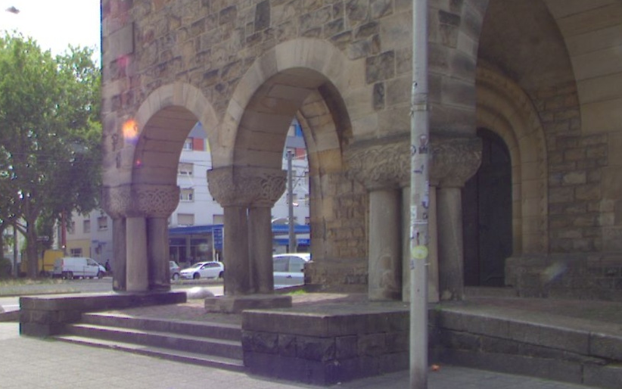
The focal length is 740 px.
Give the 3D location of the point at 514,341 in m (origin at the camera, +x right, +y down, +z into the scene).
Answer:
(1.96, 1.42, 7.88)

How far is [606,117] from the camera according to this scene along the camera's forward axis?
13048 millimetres

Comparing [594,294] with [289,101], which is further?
[594,294]

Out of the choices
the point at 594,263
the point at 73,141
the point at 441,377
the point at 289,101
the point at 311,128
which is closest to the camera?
the point at 441,377

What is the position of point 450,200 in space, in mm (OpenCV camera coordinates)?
(1544, 79, 9168)

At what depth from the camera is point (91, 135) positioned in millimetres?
54023

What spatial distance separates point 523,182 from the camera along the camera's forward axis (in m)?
14.3

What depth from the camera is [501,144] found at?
609 inches

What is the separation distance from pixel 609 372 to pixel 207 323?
4726mm

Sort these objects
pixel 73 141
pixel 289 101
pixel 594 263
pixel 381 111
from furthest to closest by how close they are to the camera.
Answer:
pixel 73 141 > pixel 594 263 > pixel 289 101 > pixel 381 111

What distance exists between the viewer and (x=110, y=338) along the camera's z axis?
1057cm

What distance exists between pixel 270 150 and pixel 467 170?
329cm

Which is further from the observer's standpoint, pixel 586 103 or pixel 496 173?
pixel 496 173

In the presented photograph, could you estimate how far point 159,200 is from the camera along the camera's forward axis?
1318 centimetres

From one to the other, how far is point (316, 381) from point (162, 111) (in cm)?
647

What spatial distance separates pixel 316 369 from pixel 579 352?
7.70ft

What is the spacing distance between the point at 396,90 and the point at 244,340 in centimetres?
326

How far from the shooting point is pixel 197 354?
29.7ft

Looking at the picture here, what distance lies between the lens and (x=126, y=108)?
13089 millimetres

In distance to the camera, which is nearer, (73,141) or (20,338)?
(20,338)

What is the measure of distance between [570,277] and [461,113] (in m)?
5.17

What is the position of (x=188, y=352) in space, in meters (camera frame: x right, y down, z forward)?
(-1.53, 1.90, 9.14)

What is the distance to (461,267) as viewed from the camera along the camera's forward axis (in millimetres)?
9139
